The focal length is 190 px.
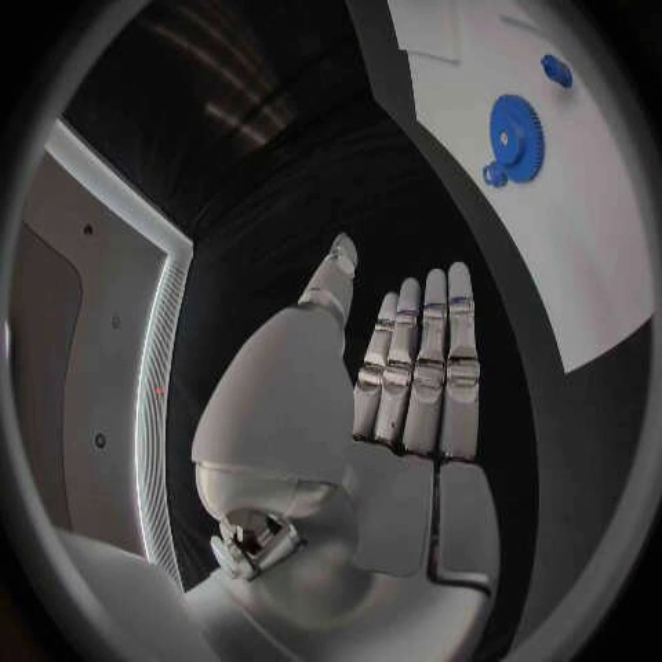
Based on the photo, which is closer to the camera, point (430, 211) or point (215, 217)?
point (430, 211)

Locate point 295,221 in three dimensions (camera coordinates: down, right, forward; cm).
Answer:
(-49.1, -20.5, 96.2)

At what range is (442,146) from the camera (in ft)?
0.729

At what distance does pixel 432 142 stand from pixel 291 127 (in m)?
1.079

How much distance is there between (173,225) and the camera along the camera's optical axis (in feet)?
4.117

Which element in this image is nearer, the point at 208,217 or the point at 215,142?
the point at 215,142

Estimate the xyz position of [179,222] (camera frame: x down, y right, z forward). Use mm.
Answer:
(-804, -1413, 1272)

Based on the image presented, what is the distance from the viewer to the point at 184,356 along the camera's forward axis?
1087 mm

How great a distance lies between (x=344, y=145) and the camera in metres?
0.985

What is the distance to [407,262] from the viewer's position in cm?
67.6

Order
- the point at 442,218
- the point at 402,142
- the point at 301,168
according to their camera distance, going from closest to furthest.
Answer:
1. the point at 442,218
2. the point at 402,142
3. the point at 301,168

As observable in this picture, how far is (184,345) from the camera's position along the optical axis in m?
1.118

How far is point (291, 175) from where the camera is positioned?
1099 mm

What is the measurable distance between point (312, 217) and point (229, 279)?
0.612 m

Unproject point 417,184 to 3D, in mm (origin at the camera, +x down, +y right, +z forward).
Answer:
(-571, 412, 740)

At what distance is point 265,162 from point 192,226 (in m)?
0.902

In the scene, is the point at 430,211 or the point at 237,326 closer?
the point at 430,211

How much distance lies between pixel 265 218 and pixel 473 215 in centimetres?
116.5

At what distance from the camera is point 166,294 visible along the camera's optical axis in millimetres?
1171

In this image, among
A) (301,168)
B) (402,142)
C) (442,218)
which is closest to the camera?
(442,218)

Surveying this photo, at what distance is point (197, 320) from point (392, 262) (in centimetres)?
126.8

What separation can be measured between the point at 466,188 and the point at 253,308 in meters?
0.950

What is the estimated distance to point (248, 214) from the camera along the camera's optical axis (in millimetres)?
1179
